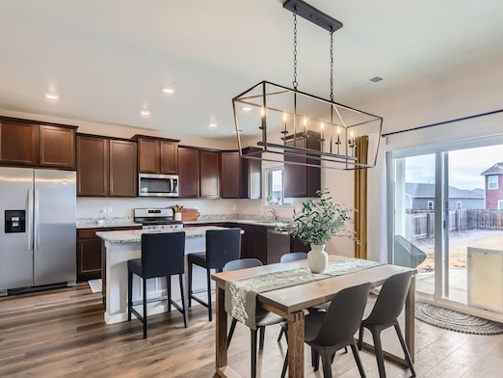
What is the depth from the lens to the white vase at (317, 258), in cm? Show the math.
Edge pixels: (317, 244), (317, 273)
Real size parallel to the image plane ≈ 22.5 cm
Apparent size = 273 - 244 = 29 px
Focal length ≈ 310 px
Depth = focal length * real size / apparent size = 310 * 22.5 / 29 = 240.5 cm
